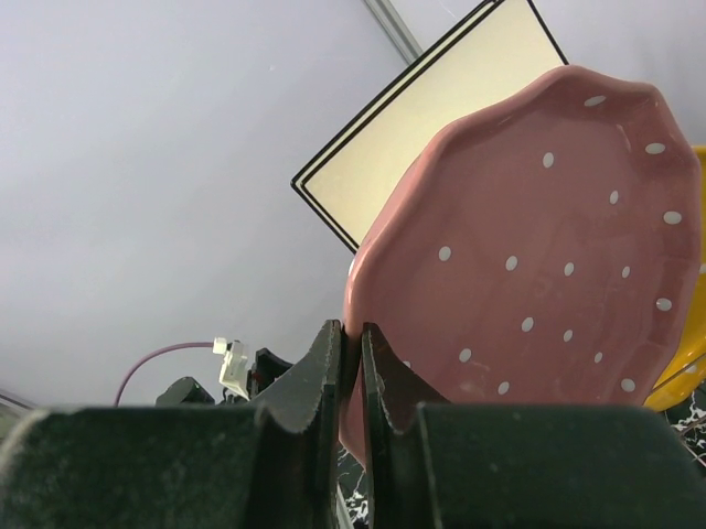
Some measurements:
**How far is the point at x=527, y=497 from where the picture was taken in inches?**
Roughly 1.2 inches

**Does the camera see the point at x=307, y=24 at a greater distance than the point at x=563, y=189? Reply YES or NO.**
YES

**Estimate the camera's range to the point at x=342, y=158. Use inches.**
Roughly 13.1 inches

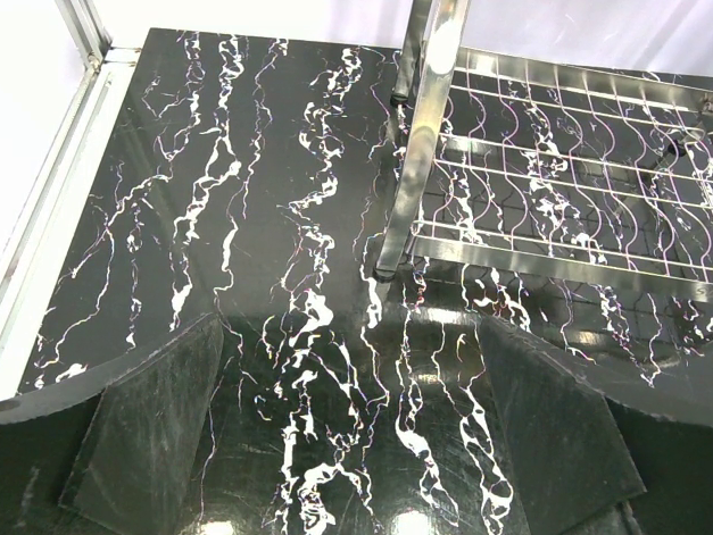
**How far is the point at x=527, y=30 from where the picture was taken in inches?**
Roughly 24.0 inches

**Does the camera see the point at x=69, y=512 at a greater distance than the point at x=565, y=336? Reply YES or NO.**
NO

**Estimate the camera's range to the point at x=420, y=307. Use inches.**
Roughly 16.7 inches

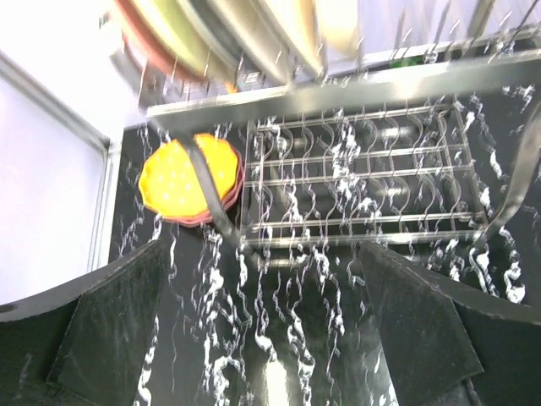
**How far is the point at x=35, y=82 from where the picture was taken in inches?**
Roughly 25.8 inches

**Does the camera see the point at x=363, y=102 at a greater distance than the point at x=173, y=171? Reply YES or NO.**
NO

**Estimate the camera's range to the point at x=404, y=150. Use inches.**
Roughly 24.1 inches

